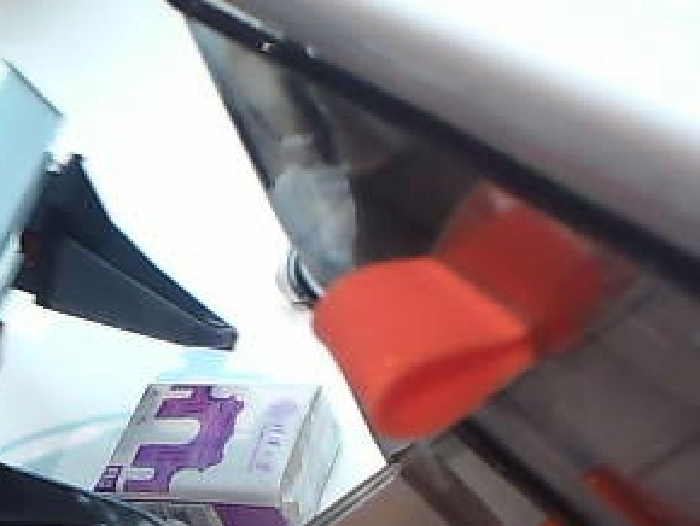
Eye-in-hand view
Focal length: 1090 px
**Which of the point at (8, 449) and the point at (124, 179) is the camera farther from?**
The point at (124, 179)

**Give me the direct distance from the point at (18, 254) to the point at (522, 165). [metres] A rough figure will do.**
0.31 m

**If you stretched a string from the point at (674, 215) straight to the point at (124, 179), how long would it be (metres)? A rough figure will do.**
0.53 m

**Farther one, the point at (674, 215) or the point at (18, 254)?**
The point at (18, 254)

